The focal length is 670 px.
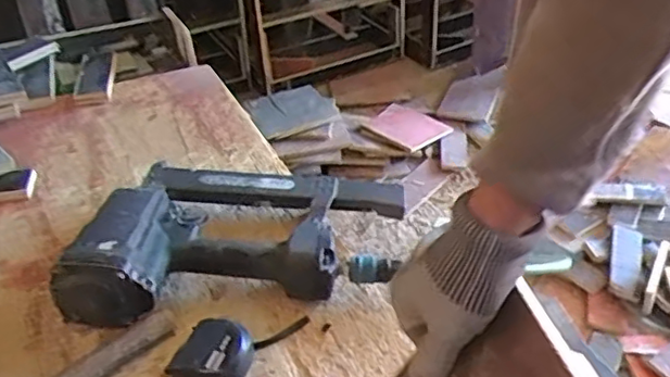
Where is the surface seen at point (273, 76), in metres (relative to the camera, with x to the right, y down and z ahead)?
(-0.209, -0.377, 2.251)

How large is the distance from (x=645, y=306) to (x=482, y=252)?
1.229 metres

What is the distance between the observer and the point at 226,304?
66.5 cm

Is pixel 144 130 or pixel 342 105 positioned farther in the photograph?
pixel 342 105

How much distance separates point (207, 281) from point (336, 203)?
0.168 metres

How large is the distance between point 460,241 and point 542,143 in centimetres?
8.2

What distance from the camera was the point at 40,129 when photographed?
35.45 inches

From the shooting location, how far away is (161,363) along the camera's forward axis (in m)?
0.609

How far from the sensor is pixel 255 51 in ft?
7.297

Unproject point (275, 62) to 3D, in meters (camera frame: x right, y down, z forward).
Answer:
(-0.198, -0.417, 2.211)

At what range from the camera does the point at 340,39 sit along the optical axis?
7.890ft

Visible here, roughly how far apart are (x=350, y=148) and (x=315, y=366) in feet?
3.932

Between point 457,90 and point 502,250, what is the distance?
6.484 feet

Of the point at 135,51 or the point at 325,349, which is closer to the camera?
the point at 325,349

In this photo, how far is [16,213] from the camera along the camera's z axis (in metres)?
0.767

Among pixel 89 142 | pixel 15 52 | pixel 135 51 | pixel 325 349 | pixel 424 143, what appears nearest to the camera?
pixel 325 349

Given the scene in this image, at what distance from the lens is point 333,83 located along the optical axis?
226.2 centimetres

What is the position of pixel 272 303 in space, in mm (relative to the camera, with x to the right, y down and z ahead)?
(-63, 115, 667)

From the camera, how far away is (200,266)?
0.661 meters

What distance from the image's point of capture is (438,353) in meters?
0.457

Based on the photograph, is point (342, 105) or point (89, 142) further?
point (342, 105)

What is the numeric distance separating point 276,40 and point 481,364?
193.9 cm

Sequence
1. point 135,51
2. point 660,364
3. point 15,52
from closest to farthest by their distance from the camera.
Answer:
point 15,52, point 135,51, point 660,364
